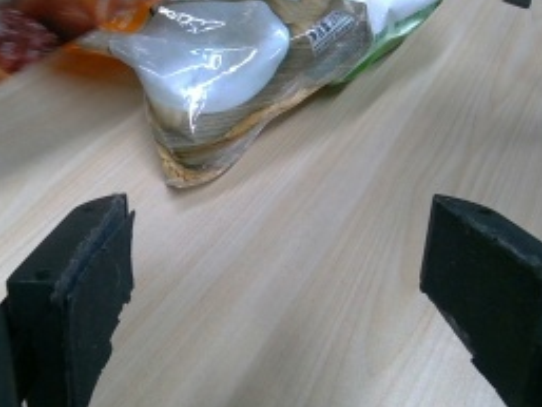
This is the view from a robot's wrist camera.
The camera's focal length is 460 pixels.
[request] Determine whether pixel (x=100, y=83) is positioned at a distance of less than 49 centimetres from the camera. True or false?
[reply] True.
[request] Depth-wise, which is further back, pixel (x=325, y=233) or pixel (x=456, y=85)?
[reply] Pixel (x=456, y=85).
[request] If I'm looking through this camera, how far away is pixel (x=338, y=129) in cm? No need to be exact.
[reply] 26 centimetres.
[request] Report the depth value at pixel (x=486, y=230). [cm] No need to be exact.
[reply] 9 centimetres.
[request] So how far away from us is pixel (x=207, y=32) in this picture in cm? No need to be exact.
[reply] 23 centimetres.
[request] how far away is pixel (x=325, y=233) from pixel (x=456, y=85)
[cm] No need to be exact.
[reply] 16 centimetres.
